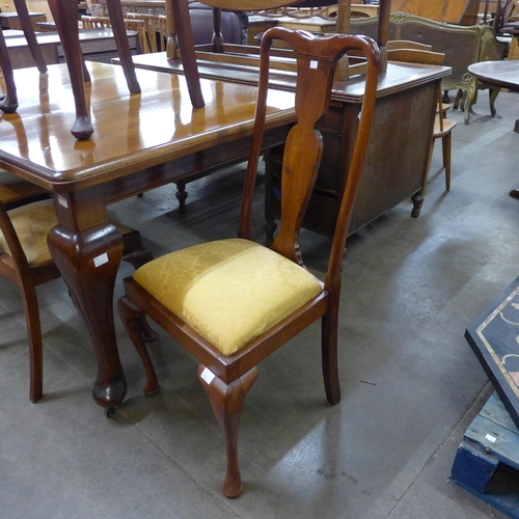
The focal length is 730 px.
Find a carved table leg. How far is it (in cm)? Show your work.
Location: (91, 283)
Edges: (73, 194), (114, 404)
Apparent size = √((114 − 73)² + (404 − 194)²) = 214 px
Real size ≈ 55.6 cm
Distance = focal length × real size / apparent size = 730 × 55.6 / 214 = 189.7 cm
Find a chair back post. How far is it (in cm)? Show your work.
Location: (305, 131)
Edges: (289, 257), (324, 37)
Apparent size = √((324 − 289)² + (257 − 37)²) = 223 px
Real size ≈ 60.5 cm
Distance = focal length × real size / apparent size = 730 × 60.5 / 223 = 198.0 cm
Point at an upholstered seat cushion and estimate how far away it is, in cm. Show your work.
Location: (228, 289)
Edges: (133, 276), (316, 295)
Apparent size = √((316 − 133)² + (295 − 276)²) = 184 px
Real size ≈ 48.8 cm
Distance = focal length × real size / apparent size = 730 × 48.8 / 184 = 193.6 cm
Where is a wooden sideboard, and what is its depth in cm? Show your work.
Location: (383, 149)
Edges: (137, 65), (427, 156)
Apparent size = √((427 − 137)² + (156 − 65)²) = 304 px
Real size ≈ 122.3 cm
Distance = focal length × real size / apparent size = 730 × 122.3 / 304 = 293.7 cm
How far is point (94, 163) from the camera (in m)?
1.770
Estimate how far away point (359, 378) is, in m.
2.353
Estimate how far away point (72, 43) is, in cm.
183.5
